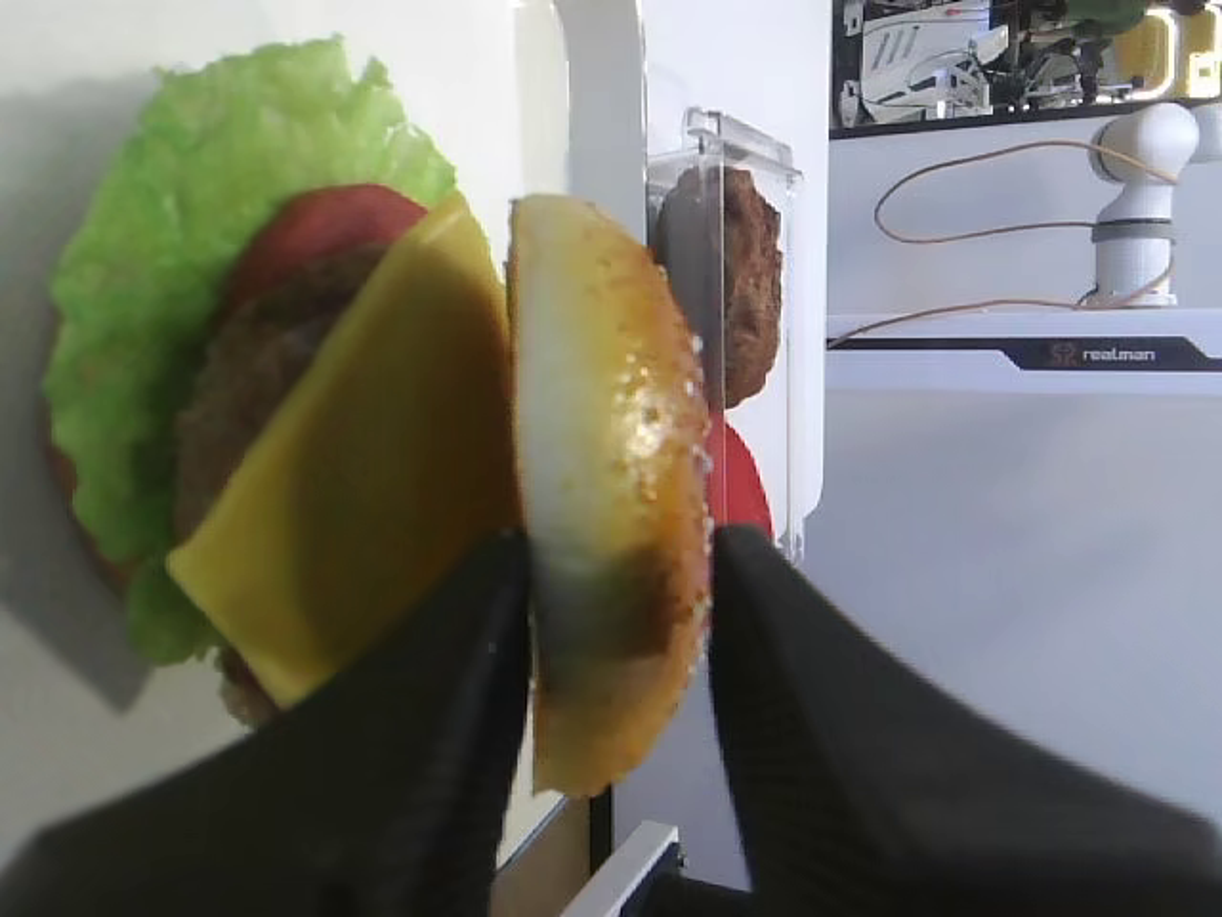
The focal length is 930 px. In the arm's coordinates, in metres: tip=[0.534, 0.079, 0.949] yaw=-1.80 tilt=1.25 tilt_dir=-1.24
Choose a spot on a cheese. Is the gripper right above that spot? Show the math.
Cheese: pixel (365, 461)
Going straight down, the gripper lands at: (207, 622)
Gap right in the picture ≈ -0.004 m
Gap up in the picture ≈ 0.023 m
Picture right, in the arm's axes = (cos(yaw), sin(yaw)) = (cos(-1.80), sin(-1.80)) = (-0.227, -0.974)
Picture up, in the arm's axes = (-sin(yaw), cos(yaw)) = (0.974, -0.227)
Move = gap right * picture right + gap up * picture up = -0.004 * (-0.227, -0.974) + 0.023 * (0.974, -0.227) = (0.023, -0.001) m
Goal = tip + move = (0.534, 0.079) + (0.023, -0.001) = (0.557, 0.078) m
Length of the move = sqrt(0.023^2 + (-0.001)^2) = 0.023 m
Lined up (within 0.02 m)? 0.023 >= 0.02, so no
